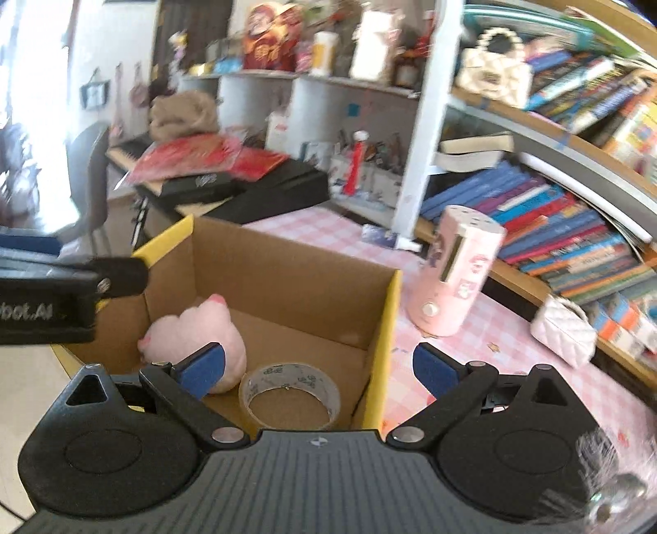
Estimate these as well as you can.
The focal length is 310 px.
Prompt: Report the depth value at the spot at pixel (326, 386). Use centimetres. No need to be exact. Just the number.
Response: 27

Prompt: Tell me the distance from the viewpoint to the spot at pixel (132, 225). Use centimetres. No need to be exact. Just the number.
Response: 194

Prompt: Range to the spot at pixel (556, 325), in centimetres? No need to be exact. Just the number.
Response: 36

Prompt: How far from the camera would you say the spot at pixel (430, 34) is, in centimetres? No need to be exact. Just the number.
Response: 48

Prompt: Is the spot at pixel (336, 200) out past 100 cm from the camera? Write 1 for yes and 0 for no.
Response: 0

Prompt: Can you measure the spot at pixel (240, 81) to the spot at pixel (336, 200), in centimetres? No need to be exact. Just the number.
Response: 64

